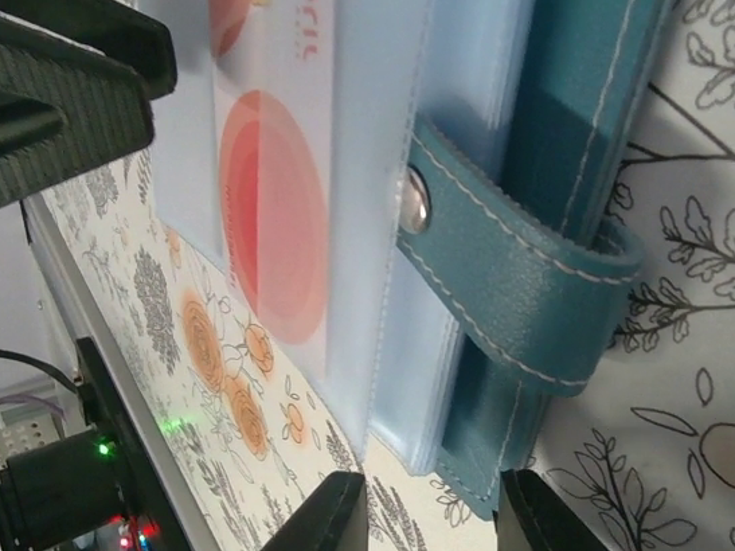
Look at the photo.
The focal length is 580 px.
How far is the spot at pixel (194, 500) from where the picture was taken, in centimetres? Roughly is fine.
33 cm
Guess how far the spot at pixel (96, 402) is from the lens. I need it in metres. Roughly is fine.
0.43 m
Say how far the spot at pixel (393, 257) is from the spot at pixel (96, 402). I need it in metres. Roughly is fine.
0.40 m
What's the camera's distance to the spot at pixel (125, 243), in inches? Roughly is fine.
12 in
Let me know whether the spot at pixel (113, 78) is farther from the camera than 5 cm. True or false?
true
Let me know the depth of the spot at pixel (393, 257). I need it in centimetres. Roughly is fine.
9 cm
